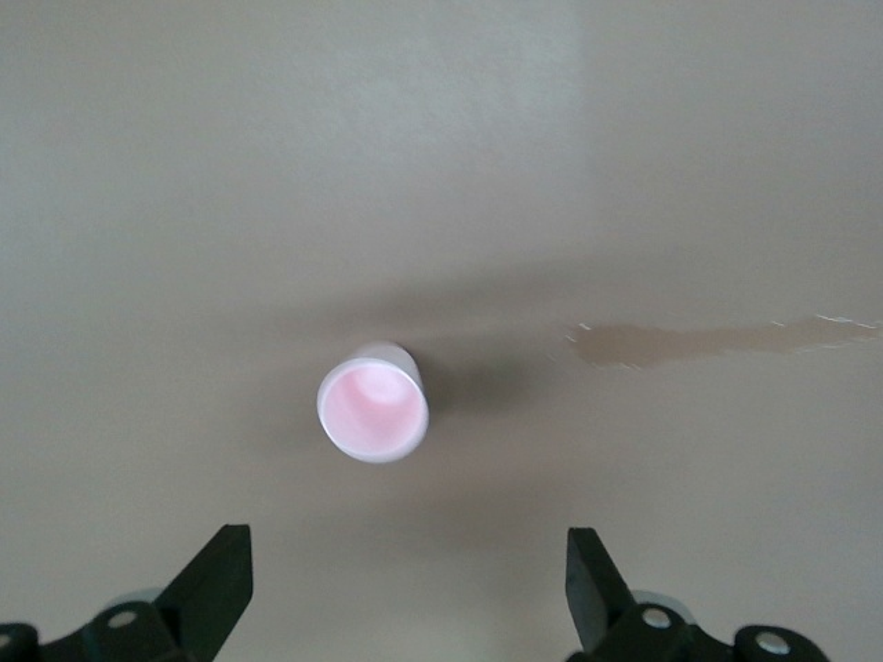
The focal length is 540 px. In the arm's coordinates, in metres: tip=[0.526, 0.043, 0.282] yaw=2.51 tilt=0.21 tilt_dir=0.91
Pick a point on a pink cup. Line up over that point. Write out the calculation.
Pink cup: at (369, 382)
Going straight down, the gripper lands at: (434, 308)
Error right in the image ~ -0.057 m
Error up in the image ~ -0.061 m
Image right, in the arm's axes = (cos(yaw), sin(yaw)) = (cos(2.51), sin(2.51)) = (-0.807, 0.590)
Image up, in the arm's axes = (-sin(yaw), cos(yaw)) = (-0.590, -0.807)
Move = error right * image right + error up * image up = -0.057 * (-0.807, 0.590) + (-0.061) * (-0.590, -0.807) = (0.082, 0.016) m
New position = tip + move = (0.526, 0.043) + (0.082, 0.016) = (0.608, 0.059) m
Distance to move = sqrt(0.082**2 + 0.016**2) = 0.084 m
Lined up to begin with (within 0.02 m)? 0.084 >= 0.02, so no
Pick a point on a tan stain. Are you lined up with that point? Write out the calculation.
Tan stain: at (629, 345)
Going straight down, the gripper lands at: (434, 308)
Error right in the image ~ 0.164 m
Error up in the image ~ -0.035 m
Image right, in the arm's axes = (cos(yaw), sin(yaw)) = (cos(2.51), sin(2.51)) = (-0.807, 0.590)
Image up, in the arm's axes = (-sin(yaw), cos(yaw)) = (-0.590, -0.807)
Move = error right * image right + error up * image up = 0.164 * (-0.807, 0.590) + (-0.035) * (-0.590, -0.807) = (-0.112, 0.125) m
New position = tip + move = (0.526, 0.043) + (-0.112, 0.125) = (0.414, 0.168) m
Distance to move = sqrt((-0.112)**2 + 0.125**2) = 0.168 m
Lined up (within 0.02 m)? 0.168 >= 0.02, so no
